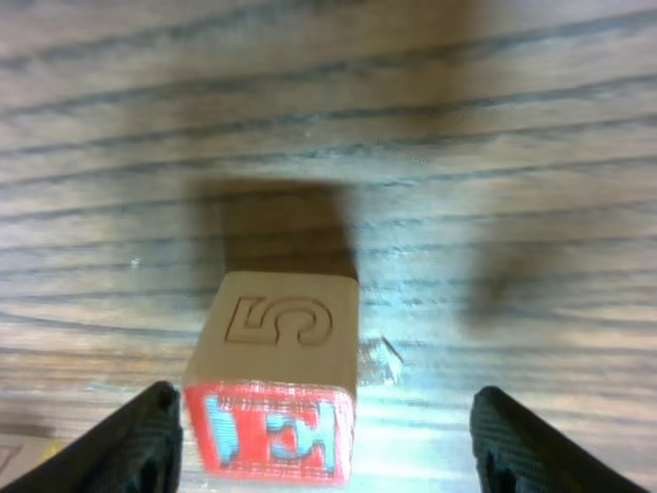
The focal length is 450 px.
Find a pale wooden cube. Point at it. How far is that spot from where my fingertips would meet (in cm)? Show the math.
Where the fingertips would meet: at (336, 408), depth ≈ 9.5 cm
Pale wooden cube: at (268, 384), depth ≈ 7.4 cm
Forward = object depth - fingertip depth = 7.4 - 9.5 = -2.1 cm
Right of the fingertips ≈ -1.1 cm
Down from the fingertips ≈ -1.2 cm
Straight-line distance = √(forward² + right² + down²) = √((-2.1)² + (-1.1)² + (-1.2)²) = 2.7 cm
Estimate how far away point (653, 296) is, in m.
0.10
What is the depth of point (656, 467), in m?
0.13
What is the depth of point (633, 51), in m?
0.07
